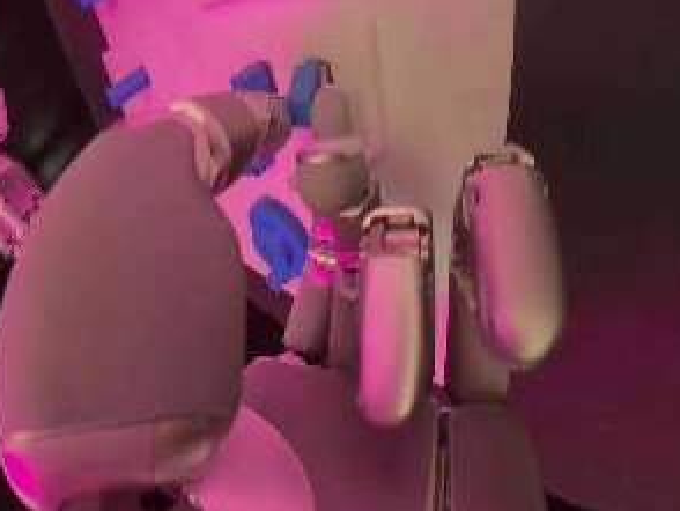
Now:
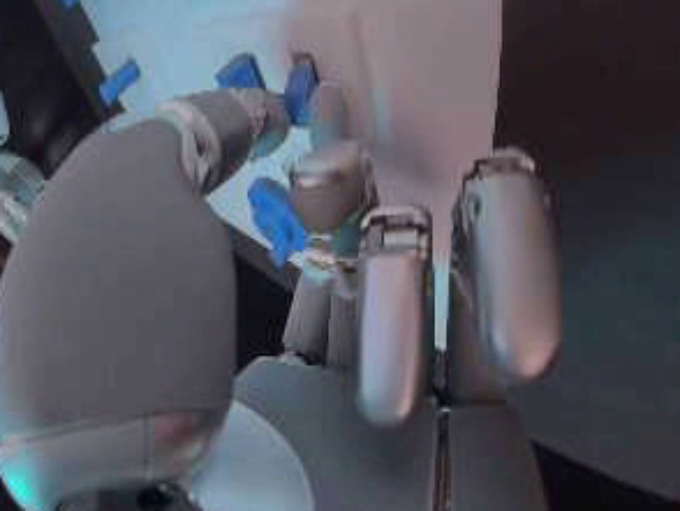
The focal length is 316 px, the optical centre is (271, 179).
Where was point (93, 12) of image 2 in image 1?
[107, 16]
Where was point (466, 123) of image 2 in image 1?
[475, 135]
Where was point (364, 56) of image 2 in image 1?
[378, 66]
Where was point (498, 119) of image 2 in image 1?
[509, 130]
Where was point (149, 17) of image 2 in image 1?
[164, 23]
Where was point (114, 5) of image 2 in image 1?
[130, 9]
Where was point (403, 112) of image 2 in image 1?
[414, 124]
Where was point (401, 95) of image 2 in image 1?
[412, 107]
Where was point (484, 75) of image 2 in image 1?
[494, 85]
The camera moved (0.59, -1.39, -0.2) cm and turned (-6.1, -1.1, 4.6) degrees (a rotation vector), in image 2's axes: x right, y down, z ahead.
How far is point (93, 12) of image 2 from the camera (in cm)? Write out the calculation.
Match in image 1: (107, 16)
Lens distortion: too large to triangulate
Depth: about 28.2 cm
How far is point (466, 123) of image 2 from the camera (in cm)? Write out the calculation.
Match in image 1: (475, 135)
Lens distortion: too large to triangulate
Depth: about 10.2 cm
